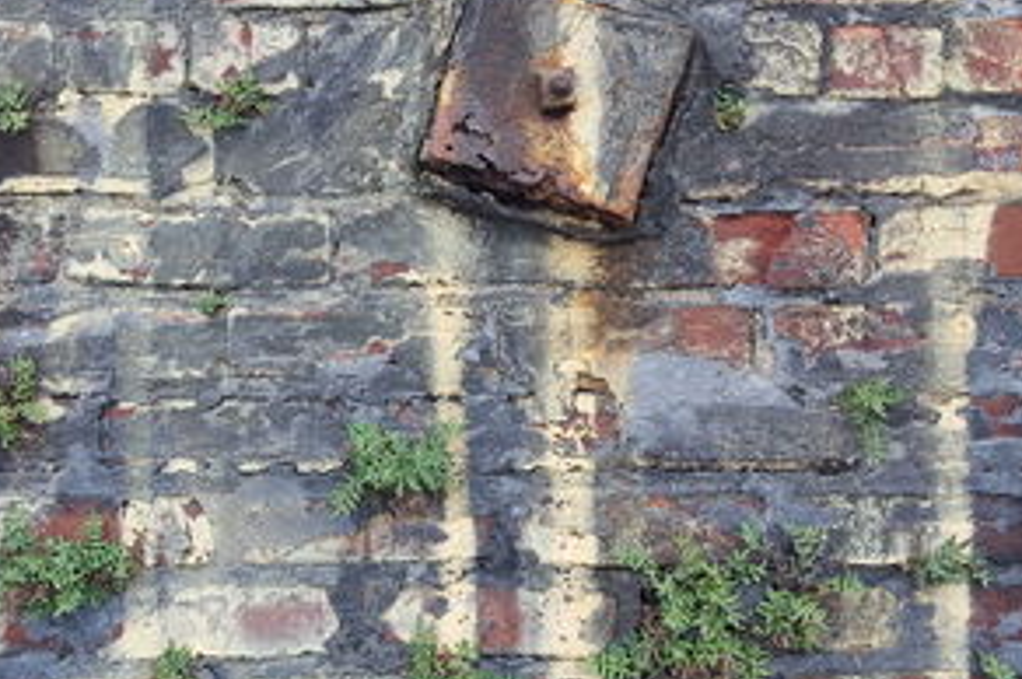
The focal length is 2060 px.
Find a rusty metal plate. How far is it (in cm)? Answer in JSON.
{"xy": [554, 99], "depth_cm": 167.4}
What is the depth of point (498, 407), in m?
1.714
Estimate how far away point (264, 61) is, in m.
1.696
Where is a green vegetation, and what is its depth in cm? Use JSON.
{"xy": [726, 617], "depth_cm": 170.5}
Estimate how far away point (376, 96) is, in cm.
169.8
